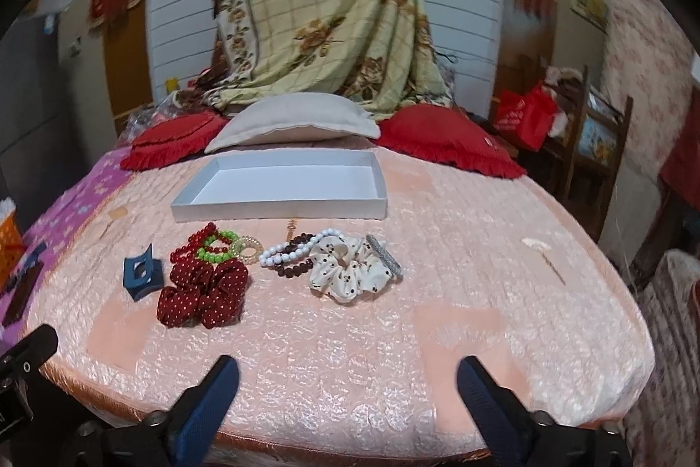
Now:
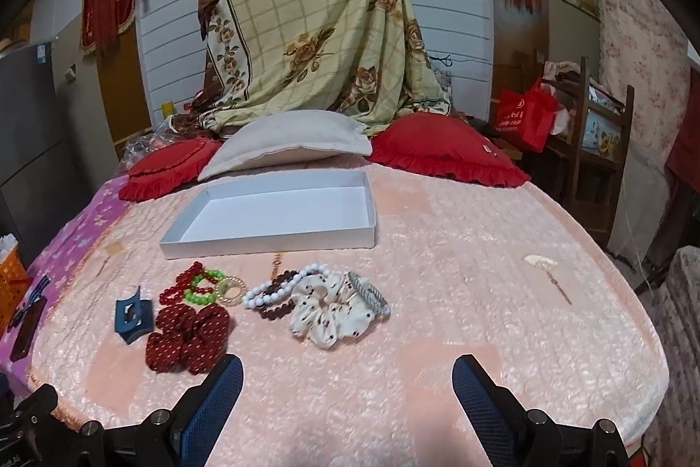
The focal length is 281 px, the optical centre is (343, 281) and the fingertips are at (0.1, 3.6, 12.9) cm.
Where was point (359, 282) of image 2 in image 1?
[378, 243]
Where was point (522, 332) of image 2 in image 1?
[521, 301]
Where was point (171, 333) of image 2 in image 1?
[186, 287]
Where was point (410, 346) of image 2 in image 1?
[423, 305]
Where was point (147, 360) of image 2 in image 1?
[158, 314]
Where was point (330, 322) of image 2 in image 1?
[351, 277]
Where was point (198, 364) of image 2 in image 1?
[216, 316]
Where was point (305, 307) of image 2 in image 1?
[326, 264]
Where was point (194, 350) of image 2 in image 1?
[211, 302]
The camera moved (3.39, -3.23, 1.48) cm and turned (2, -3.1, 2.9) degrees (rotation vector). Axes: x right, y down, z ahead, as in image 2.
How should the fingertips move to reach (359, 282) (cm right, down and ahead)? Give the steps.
Same point in image 1: (378, 243)
Lens distortion: small
Without the rotation = (378, 243) rotated by (-2, 3.1, -2.9) degrees = (392, 251)
Shift in x = 392 - 359 = 33 px
Pixels from centre = 392 - 343 = 49 px
Depth = (focal length · move right - pixels from centre · move ahead) / shift = (281 · 3.39 - 49 · 1.48) / 33 = (952.59 - 72.52) / 33 = 880.07 / 33 = 26.7 cm
Right of the camera = (x - centre x) · depth / focal length = (359 - 343) · 26.7 / 281 = 1.5 cm
Down from the camera = (y - centre y) · depth / focal length = (282 - 281) · 26.7 / 281 = 0.1 cm
From the fingertips = (right, down, depth) - fingertips = (1.5, 0.1, 26.7) - (0.1, 3.6, 12.9) = (1.4, -3.5, 13.8) cm
Between the fingers? no
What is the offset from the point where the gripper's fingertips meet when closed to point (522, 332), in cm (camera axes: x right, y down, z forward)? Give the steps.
Same point in image 1: (521, 301)
Lens distortion: too large to triangulate
Depth by eye ≈ 26.0 cm
Right of the camera ≈ 19.7 cm
Down from the camera ≈ 5.5 cm
From the fingertips = (right, down, depth) - fingertips = (19.7, 5.5, 26.0) - (0.1, 3.6, 12.9) = (19.6, 1.9, 13.1) cm
Between the fingers? no
